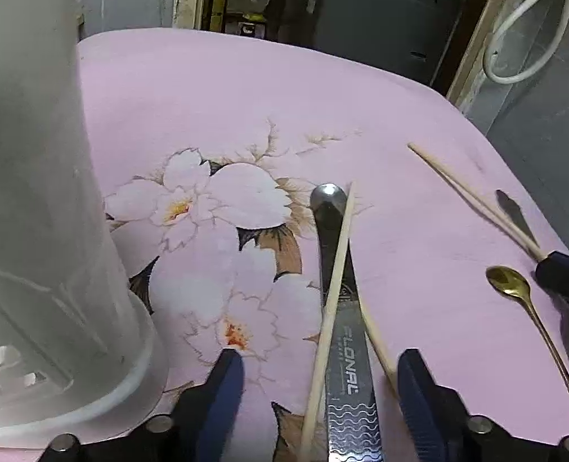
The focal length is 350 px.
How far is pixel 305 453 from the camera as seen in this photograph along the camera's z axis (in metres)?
0.103

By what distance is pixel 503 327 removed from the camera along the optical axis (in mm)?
148

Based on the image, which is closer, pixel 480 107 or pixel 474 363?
pixel 474 363

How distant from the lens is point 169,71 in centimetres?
27.9

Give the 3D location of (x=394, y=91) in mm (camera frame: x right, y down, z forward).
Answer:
(114, -153, 338)

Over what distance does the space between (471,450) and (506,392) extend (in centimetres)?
9.0

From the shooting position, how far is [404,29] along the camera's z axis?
0.993 metres

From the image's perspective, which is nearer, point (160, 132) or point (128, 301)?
point (128, 301)

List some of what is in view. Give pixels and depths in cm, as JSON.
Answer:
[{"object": "gold spoon", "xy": [509, 280], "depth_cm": 16.7}, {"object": "steel knife", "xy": [349, 340], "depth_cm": 13.9}, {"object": "pink flowered cloth", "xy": [231, 87], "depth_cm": 27.1}]

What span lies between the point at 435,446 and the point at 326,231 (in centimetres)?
12.6

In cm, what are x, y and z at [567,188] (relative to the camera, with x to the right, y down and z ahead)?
(63.6, -12.0, 58.9)

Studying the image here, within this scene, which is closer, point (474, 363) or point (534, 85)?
point (474, 363)

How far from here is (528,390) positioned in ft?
0.404

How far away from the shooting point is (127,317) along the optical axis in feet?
0.311

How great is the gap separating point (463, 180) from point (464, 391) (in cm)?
17.0

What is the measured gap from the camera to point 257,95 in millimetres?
268

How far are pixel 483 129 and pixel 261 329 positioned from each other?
0.996m

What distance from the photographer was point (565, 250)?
20.6 cm
